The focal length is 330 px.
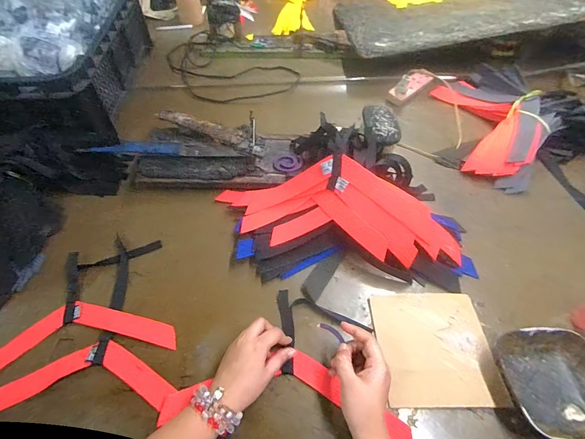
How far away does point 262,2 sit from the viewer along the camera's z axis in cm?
132.7

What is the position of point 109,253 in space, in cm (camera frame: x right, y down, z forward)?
(-33.2, 6.1, 57.6)

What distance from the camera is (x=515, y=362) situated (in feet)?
1.582

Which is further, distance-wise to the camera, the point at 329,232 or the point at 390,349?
the point at 329,232

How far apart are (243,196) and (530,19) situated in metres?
0.851

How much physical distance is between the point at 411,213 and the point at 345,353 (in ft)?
0.797

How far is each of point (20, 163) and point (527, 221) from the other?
958 mm

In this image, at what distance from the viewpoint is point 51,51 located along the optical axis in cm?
62.2

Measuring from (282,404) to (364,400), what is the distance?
11.8cm

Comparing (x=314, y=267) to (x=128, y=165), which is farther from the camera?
(x=128, y=165)

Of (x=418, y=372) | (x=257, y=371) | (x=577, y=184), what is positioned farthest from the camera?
(x=577, y=184)

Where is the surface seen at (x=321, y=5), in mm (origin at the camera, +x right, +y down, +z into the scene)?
(127, -978, 1521)

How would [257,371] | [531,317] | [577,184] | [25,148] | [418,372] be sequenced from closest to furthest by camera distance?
[257,371], [418,372], [531,317], [25,148], [577,184]

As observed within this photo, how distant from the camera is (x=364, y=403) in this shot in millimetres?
393

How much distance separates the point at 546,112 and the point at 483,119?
12.3cm

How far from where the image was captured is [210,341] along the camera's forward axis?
1.616 ft

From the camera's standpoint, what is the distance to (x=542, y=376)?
474 mm

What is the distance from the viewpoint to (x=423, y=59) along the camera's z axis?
3.251 feet

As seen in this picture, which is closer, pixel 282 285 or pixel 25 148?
pixel 282 285

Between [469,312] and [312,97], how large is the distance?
24.87 inches

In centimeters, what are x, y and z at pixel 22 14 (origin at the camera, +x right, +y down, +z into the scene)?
(-55.4, -41.9, 63.9)

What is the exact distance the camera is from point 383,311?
520 mm

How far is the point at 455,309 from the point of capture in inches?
20.86
